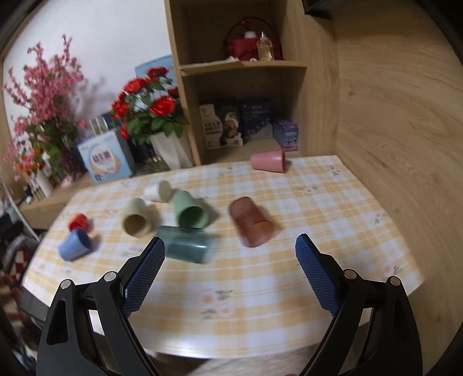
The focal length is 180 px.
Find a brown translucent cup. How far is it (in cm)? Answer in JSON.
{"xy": [252, 226], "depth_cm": 31.5}
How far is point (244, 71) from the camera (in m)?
0.732
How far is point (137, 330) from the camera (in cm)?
21.6
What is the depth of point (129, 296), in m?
0.063
